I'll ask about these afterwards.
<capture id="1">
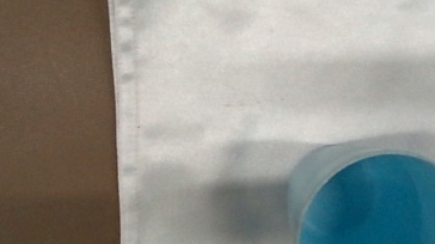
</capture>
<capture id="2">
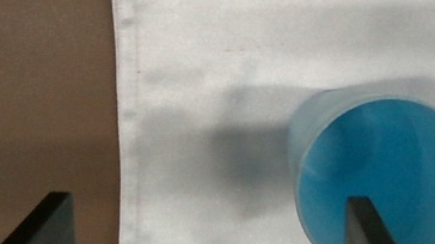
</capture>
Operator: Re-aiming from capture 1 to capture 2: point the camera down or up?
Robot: down
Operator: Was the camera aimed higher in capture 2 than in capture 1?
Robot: no
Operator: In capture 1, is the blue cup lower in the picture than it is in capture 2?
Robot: yes
